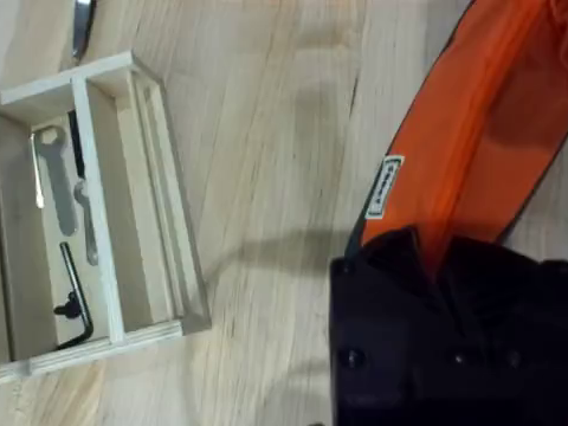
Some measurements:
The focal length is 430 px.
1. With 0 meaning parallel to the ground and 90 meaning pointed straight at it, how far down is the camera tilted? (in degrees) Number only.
74
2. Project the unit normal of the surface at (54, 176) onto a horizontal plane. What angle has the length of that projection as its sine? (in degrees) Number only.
3
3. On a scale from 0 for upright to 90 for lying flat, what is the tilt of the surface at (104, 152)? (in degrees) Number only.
2
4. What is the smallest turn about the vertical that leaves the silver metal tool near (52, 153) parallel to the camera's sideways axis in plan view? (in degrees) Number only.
73
